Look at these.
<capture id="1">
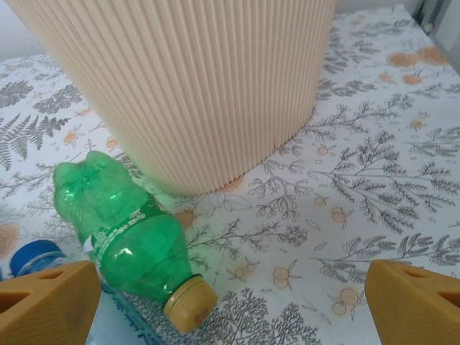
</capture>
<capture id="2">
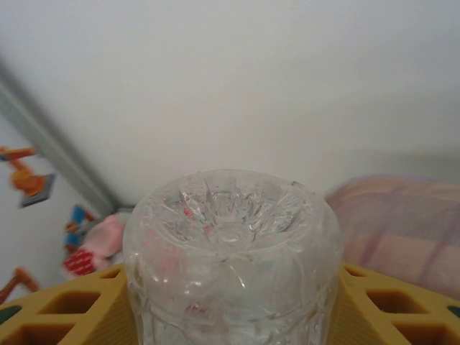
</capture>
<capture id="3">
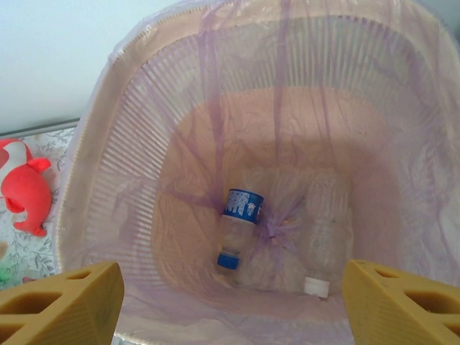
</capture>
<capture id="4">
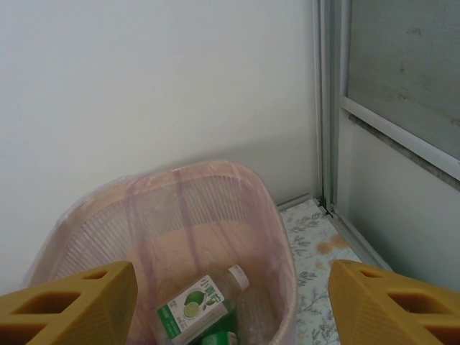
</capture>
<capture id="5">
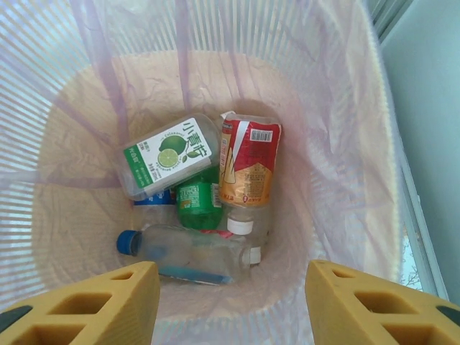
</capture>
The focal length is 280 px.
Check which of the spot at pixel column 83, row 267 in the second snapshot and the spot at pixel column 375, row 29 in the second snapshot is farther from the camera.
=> The more distant is the spot at pixel column 83, row 267 in the second snapshot.
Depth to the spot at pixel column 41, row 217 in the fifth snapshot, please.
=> The depth is 23.1 centimetres.
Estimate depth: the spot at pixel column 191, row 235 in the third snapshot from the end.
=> About 34.6 centimetres.
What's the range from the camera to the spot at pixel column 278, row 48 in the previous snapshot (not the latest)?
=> That's 50.6 centimetres.
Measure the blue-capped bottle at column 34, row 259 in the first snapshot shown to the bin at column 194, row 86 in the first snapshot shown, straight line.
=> It comes to 16.2 centimetres.
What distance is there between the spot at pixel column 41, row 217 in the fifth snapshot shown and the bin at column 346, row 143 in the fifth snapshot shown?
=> 23.8 centimetres or so.
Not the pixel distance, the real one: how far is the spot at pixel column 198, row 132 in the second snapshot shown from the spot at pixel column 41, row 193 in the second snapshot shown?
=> I get 52.0 centimetres.
